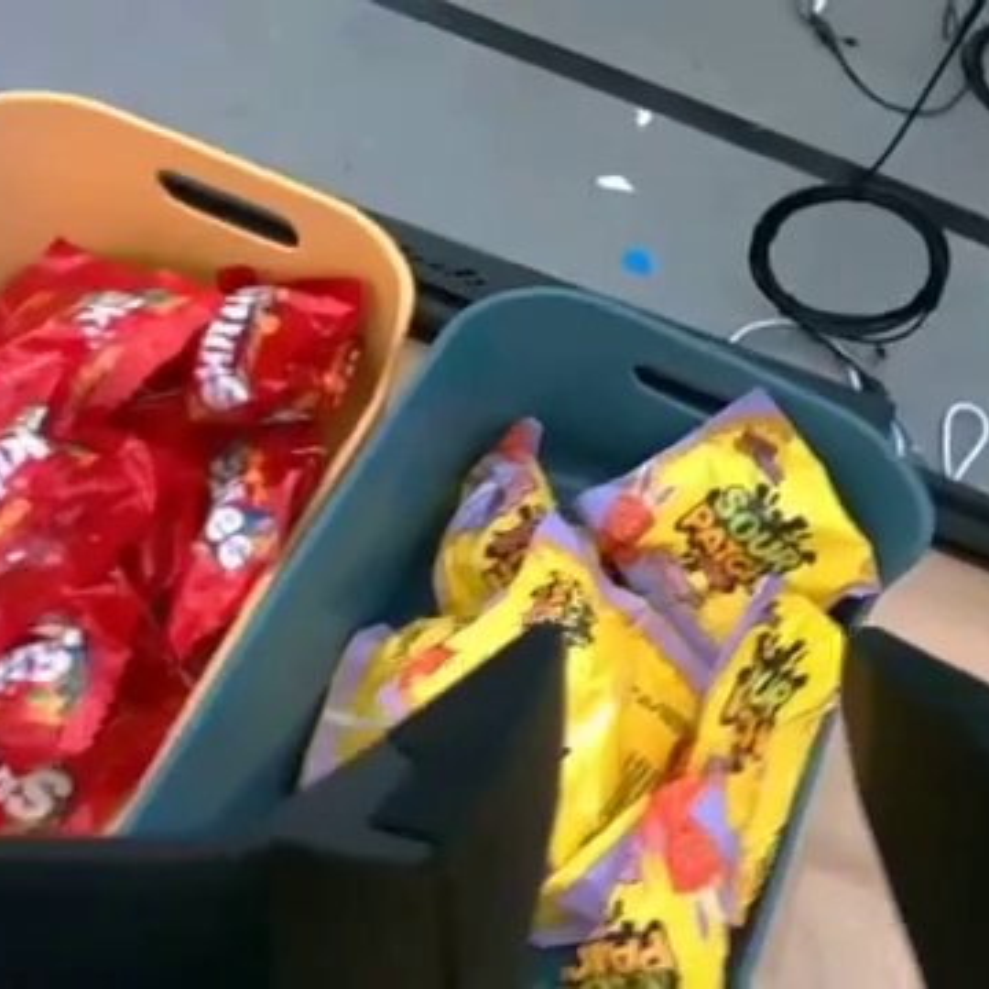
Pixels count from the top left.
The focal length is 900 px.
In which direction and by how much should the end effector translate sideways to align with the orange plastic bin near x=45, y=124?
Left: 178mm

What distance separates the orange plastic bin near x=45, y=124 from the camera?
255mm

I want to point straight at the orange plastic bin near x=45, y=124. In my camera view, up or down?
Up

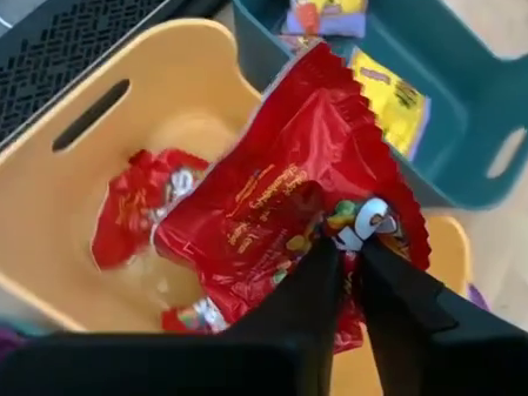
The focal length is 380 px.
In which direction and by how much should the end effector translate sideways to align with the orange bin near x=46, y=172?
Left: 131mm

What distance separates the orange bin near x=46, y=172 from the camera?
166mm

